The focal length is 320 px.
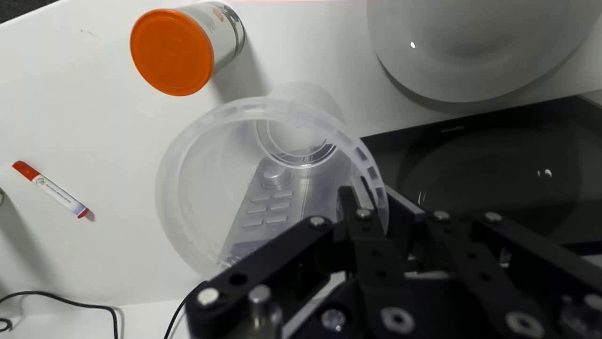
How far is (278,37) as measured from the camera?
1.314 feet

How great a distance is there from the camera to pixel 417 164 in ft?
1.276

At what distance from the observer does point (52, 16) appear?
41.9 centimetres

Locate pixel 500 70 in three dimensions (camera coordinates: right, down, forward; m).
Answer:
(0.242, -0.117, 0.381)

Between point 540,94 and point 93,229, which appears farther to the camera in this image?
point 93,229

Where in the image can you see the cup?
(181,188)

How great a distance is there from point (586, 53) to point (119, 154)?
644 millimetres

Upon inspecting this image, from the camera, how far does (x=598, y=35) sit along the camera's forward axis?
0.359 metres

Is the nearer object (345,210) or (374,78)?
(345,210)

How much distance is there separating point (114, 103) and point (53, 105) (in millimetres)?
100

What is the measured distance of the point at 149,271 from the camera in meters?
0.668

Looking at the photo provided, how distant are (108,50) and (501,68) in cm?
50.0

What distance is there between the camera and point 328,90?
1.403 feet

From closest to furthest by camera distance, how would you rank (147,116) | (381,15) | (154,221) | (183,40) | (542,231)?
(542,231)
(183,40)
(381,15)
(147,116)
(154,221)

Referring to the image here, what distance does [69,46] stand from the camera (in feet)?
1.434

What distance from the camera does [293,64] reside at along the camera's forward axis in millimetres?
415

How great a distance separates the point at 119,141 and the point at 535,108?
1.912 ft

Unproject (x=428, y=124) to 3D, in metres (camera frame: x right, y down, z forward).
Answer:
(0.175, -0.059, 0.428)
